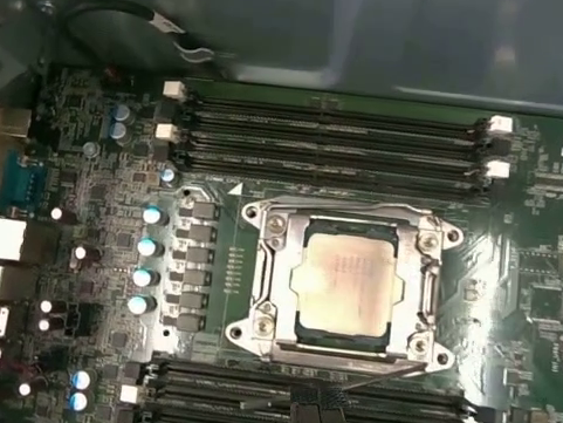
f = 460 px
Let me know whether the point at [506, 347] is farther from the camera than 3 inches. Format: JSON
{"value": true}
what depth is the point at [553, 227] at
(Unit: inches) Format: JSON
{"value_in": 8.5}
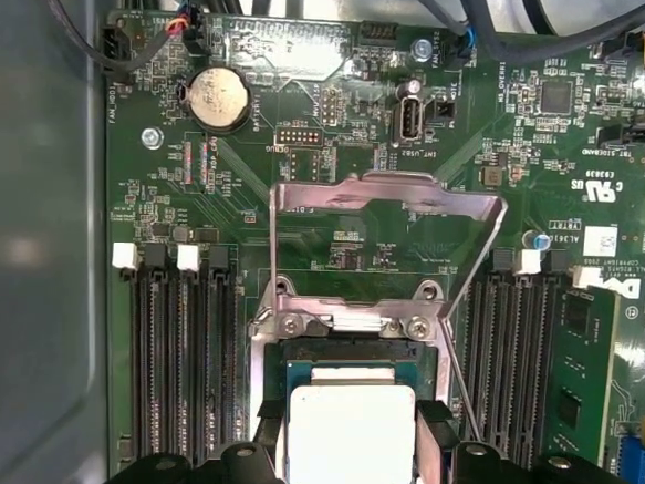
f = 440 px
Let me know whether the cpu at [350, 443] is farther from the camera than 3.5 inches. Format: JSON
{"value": true}
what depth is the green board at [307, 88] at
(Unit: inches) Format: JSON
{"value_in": 6.2}
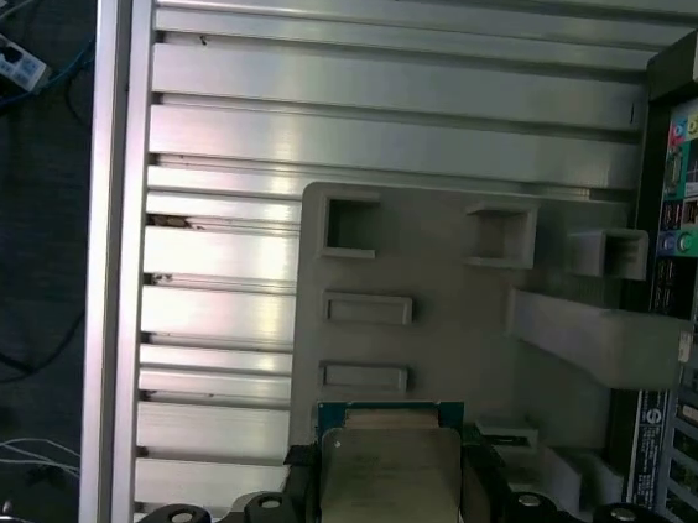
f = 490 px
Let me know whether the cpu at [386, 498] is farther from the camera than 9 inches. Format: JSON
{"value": false}
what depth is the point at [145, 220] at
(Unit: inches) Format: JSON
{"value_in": 13.0}
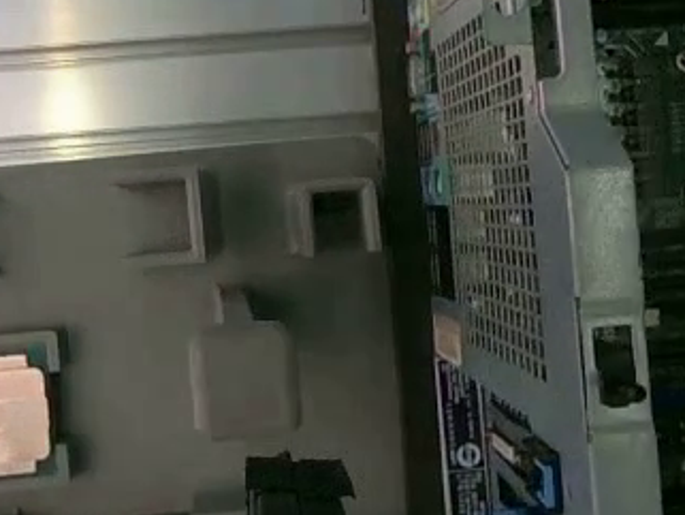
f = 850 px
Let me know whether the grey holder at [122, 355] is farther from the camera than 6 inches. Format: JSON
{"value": true}
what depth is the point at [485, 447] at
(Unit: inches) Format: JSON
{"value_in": 14.7}
